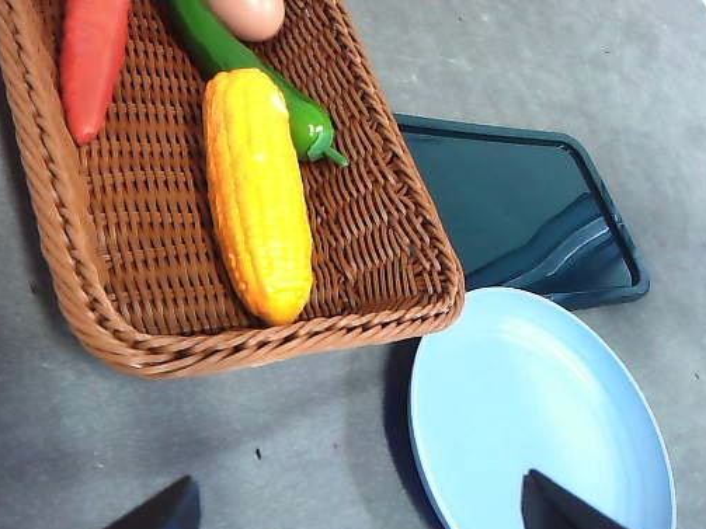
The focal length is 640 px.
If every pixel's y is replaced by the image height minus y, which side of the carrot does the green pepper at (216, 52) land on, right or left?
Right.
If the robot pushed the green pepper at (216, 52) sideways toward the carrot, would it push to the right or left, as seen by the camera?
Left.
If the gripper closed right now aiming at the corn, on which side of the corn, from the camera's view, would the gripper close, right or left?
Right.
